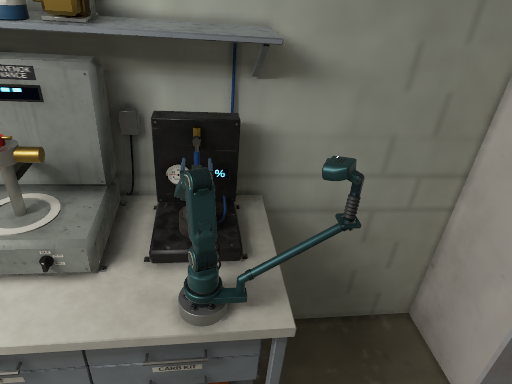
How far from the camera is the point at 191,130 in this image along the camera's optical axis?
1348 mm

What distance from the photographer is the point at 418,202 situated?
1877mm

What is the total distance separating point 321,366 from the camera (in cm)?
198.7

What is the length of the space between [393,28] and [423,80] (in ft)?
0.874

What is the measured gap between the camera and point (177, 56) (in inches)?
53.47

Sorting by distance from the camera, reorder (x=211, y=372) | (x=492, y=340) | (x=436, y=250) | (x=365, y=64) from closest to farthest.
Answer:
(x=211, y=372), (x=365, y=64), (x=492, y=340), (x=436, y=250)

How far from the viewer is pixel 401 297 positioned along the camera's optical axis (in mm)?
2260

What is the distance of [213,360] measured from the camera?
3.988 ft

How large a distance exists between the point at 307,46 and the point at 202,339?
1.089 m

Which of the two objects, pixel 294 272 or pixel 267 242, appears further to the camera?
pixel 294 272

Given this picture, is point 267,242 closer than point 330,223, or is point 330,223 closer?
point 267,242

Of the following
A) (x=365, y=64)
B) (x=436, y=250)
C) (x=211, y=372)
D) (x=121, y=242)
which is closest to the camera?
(x=211, y=372)

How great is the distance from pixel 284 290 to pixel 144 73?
3.060 feet

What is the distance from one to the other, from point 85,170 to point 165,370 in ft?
2.476

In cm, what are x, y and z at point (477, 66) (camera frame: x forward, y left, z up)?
(153.0, -91.7, 52.0)

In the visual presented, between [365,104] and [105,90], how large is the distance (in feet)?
3.363

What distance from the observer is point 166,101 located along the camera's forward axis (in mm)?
1440

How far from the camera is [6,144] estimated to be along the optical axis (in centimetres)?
111.3

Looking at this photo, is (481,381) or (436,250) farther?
(436,250)

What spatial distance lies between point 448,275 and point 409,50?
120.2 cm

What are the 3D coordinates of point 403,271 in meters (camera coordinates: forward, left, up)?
(2.137, -0.853, -0.460)

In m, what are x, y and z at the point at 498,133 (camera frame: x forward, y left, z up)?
(1.637, -1.075, 0.259)

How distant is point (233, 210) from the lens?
1.488 m
